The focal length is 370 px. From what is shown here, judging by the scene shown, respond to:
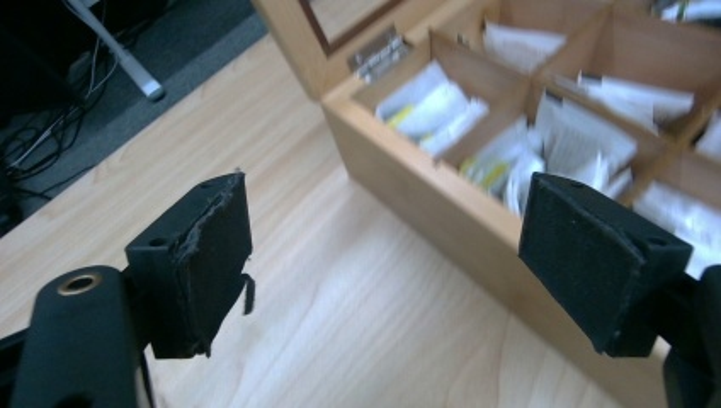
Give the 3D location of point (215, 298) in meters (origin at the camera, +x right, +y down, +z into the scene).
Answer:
(-0.029, 0.019, 0.074)

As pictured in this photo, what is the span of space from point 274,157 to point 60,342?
0.253 metres

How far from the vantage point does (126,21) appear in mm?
1720

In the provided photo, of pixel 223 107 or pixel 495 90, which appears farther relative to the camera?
pixel 223 107

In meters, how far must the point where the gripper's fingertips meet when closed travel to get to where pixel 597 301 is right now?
0.060

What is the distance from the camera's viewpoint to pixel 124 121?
1422 millimetres

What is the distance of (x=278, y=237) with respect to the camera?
256mm

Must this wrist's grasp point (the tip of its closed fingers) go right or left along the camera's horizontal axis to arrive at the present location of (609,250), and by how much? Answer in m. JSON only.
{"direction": "right", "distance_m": 0.031}

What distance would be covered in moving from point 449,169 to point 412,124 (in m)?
0.062

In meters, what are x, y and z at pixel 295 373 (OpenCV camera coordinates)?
(-0.037, 0.096, 0.208)

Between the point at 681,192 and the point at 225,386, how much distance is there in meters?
0.251

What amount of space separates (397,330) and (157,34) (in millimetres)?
1984

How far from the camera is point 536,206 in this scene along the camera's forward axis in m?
0.081

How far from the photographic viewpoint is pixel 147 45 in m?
1.681

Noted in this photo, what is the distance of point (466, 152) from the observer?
18.6 cm

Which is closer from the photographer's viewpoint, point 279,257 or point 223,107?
point 279,257

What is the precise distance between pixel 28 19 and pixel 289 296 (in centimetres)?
195.7

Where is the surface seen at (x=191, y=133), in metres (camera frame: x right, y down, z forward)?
(-0.152, -0.064, 0.330)

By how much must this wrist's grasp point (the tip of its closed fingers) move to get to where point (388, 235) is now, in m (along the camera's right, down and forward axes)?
(0.008, 0.018, 0.128)

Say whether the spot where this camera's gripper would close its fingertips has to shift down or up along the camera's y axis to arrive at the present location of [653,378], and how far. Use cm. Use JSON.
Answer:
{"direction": "down", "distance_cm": 5.9}

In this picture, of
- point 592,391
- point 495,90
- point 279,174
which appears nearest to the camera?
point 592,391

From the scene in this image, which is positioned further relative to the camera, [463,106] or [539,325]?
[463,106]

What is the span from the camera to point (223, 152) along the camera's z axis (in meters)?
0.309

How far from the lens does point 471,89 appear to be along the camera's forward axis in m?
0.218

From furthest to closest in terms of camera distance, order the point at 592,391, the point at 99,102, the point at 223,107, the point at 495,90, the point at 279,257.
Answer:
1. the point at 99,102
2. the point at 223,107
3. the point at 279,257
4. the point at 495,90
5. the point at 592,391

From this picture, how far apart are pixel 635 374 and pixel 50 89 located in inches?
67.93

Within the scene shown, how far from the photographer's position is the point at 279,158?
292 mm
